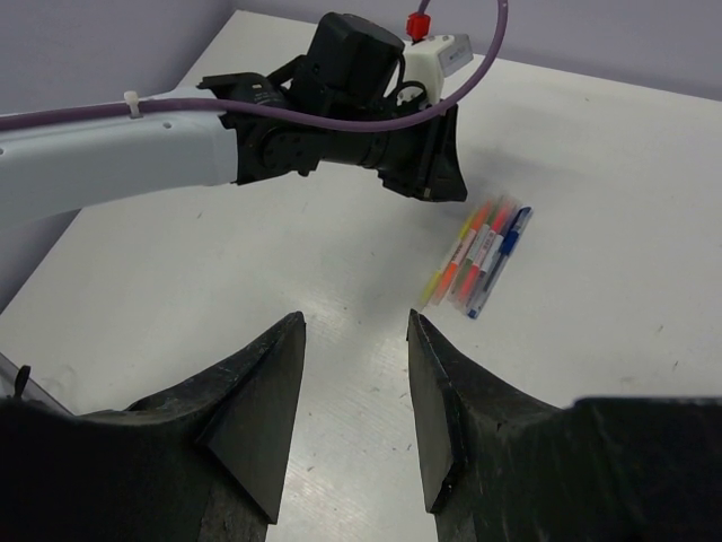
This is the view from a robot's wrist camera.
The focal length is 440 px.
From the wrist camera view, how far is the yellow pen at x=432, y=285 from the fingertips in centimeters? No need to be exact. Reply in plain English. 38 cm from the fingertips.
